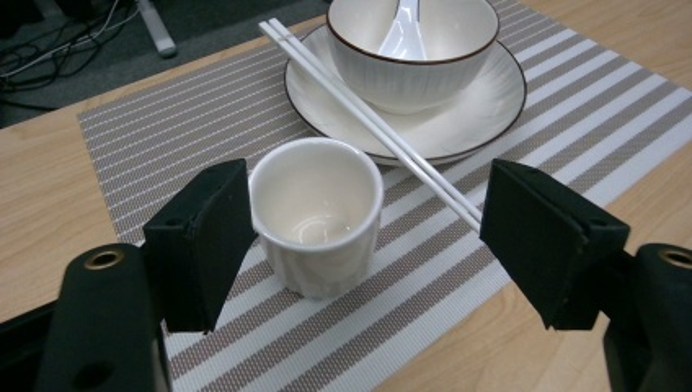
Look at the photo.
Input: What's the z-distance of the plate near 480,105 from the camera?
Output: 10.9 in or so.
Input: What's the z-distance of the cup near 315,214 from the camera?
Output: 9.0 in or so.
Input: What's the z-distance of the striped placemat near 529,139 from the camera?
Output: 10.8 in or so.
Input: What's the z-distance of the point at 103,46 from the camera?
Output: 59.3 in or so.
